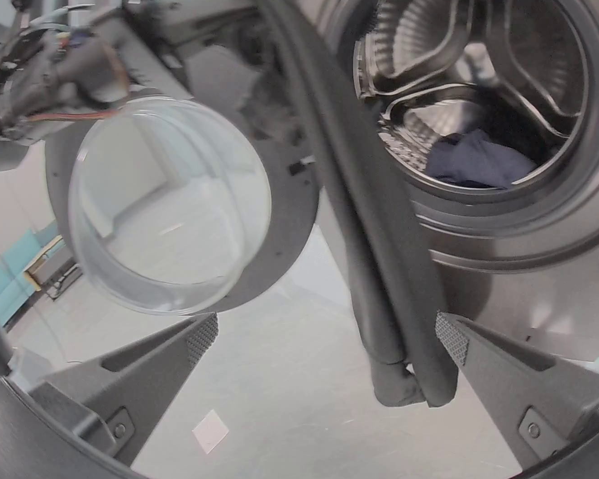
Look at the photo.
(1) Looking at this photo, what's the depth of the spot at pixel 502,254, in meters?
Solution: Roughly 0.239 meters
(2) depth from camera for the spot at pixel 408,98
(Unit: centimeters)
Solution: Roughly 44.2 centimeters
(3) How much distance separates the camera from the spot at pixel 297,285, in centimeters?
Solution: Roughly 75.3 centimeters
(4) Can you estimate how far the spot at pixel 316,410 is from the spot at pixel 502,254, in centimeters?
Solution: Roughly 45.5 centimeters
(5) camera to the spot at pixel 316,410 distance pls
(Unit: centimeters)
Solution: Roughly 45.0 centimeters
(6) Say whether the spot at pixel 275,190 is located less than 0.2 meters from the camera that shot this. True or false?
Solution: False
